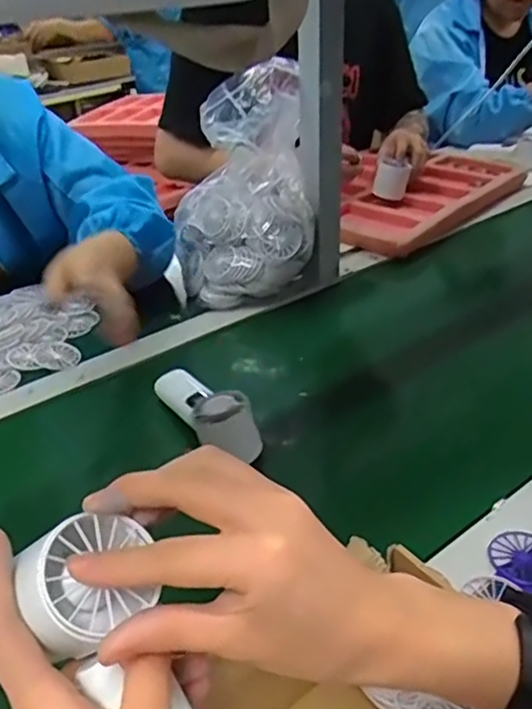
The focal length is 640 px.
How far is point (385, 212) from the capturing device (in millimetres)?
1073

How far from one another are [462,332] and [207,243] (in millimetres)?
441

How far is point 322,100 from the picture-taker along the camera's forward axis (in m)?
0.76

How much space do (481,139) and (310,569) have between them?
1.37 metres

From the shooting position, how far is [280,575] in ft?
0.79

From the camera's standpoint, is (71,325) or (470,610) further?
(71,325)

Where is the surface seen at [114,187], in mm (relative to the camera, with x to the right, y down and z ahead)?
(-209, -230, 893)

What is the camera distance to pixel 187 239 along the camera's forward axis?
34.89 inches

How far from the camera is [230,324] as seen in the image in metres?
0.86

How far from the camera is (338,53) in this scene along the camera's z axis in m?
0.73

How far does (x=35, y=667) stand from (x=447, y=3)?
1560mm

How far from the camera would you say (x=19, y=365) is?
741mm

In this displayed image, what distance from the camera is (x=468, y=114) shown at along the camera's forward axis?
4.586 ft

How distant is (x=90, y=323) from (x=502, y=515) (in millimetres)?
552

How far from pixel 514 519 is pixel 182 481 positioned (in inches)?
13.87

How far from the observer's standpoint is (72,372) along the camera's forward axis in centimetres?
73.1

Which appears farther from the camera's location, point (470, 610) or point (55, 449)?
point (55, 449)

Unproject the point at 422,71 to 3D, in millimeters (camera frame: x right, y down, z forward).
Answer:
(361, -650, 1496)

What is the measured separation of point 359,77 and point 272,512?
116.7 centimetres

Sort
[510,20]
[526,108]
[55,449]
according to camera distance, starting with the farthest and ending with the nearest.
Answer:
[510,20]
[526,108]
[55,449]

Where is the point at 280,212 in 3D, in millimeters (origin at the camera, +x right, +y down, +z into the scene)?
(18, -174, 791)

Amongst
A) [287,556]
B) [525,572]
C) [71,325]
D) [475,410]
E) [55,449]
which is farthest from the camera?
[475,410]

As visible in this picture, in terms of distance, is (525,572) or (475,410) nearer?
(525,572)
